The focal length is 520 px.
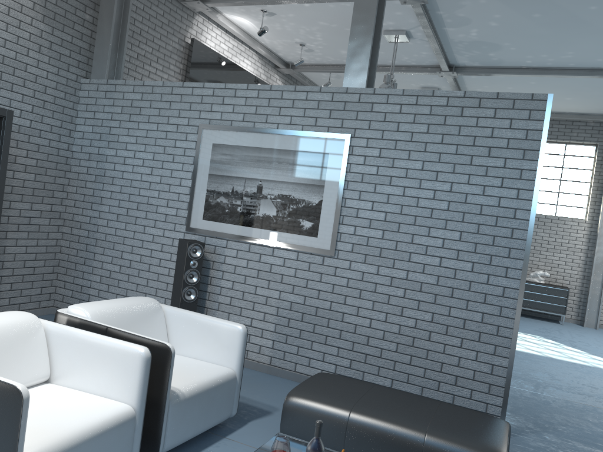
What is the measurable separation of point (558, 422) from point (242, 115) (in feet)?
12.3

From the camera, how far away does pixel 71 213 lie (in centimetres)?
548

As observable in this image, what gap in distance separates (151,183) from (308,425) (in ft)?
9.73

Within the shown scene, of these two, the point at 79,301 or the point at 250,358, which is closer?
the point at 250,358

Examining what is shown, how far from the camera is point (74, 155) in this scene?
216 inches

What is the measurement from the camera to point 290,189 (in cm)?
448

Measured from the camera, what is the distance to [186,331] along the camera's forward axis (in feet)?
11.5

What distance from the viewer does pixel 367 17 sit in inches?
169

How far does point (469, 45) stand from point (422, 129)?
3.79 meters

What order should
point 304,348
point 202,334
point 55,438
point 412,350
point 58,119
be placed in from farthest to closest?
point 58,119 → point 304,348 → point 412,350 → point 202,334 → point 55,438

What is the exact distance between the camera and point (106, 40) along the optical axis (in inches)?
212

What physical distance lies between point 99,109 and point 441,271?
377cm

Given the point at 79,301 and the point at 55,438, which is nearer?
the point at 55,438

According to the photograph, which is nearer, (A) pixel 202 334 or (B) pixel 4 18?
(A) pixel 202 334

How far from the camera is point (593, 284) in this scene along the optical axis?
32.1 ft

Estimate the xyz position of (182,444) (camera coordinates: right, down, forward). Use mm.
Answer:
(-688, 1268, 3026)

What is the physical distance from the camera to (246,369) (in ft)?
15.0

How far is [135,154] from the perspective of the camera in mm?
5167

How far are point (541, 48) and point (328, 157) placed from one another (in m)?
4.30

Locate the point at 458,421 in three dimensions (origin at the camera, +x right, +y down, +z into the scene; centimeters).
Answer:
(91, 113, 302)

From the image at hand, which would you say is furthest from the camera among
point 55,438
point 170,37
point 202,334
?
point 170,37

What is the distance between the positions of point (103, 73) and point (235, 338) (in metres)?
3.49

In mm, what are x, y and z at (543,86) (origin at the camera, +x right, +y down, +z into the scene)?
(3961, -2291, 8556)
